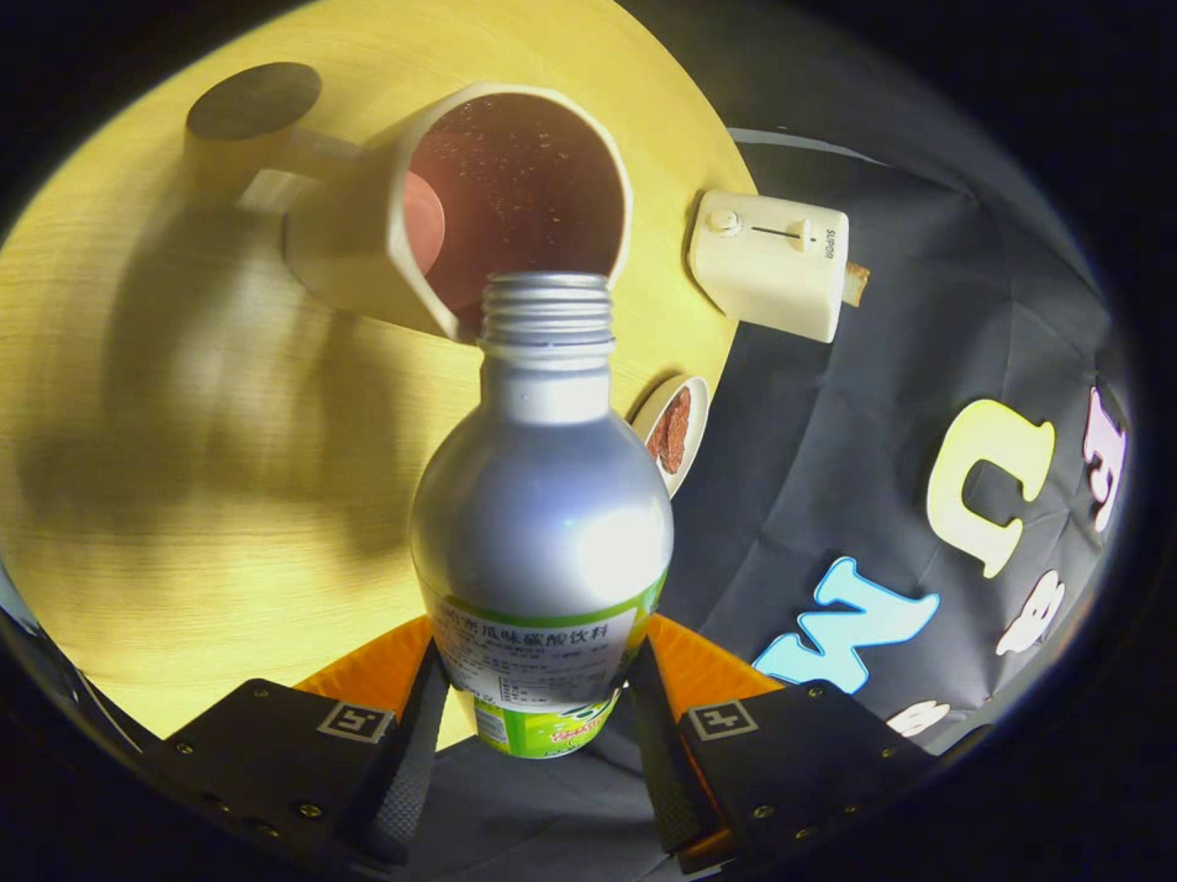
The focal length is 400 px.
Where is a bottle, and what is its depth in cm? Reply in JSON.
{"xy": [543, 507], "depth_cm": 7.4}
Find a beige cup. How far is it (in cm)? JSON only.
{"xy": [521, 195], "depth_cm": 13.9}
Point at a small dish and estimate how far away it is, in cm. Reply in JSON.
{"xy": [658, 402], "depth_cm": 38.8}
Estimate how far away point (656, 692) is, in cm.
8.6
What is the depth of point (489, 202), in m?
0.153
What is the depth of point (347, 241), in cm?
8.8
